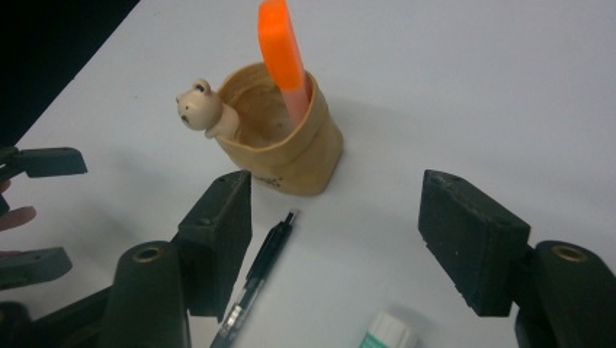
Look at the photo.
Query: Let me know the depth of the spot at pixel (573, 71). [metres] Reply in plain English.
Result: The camera's distance to the spot at pixel (573, 71) comes out to 0.215 m.
Query: what depth is the spot at pixel (516, 186) at
[metres] Reply in plain English.
Result: From where the picture was taken, the spot at pixel (516, 186) is about 0.196 m away.
Query: Give me the direct distance from the spot at pixel (307, 58) to the spot at pixel (301, 134). [metres] Reply in plain English.
Result: The distance from the spot at pixel (307, 58) to the spot at pixel (301, 134) is 0.160 m.
Query: Tell me how far into the scene the spot at pixel (594, 36) sits, measured from the camera. [metres] Reply in plain English.
Result: From the viewpoint of this photo, the spot at pixel (594, 36) is 0.221 m away.
Query: How much larger is the depth of the spot at pixel (285, 253) than that of the spot at pixel (301, 134) in metres? Reply in plain English.
Result: The difference in camera distance, the spot at pixel (285, 253) minus the spot at pixel (301, 134), is 0.049 m.
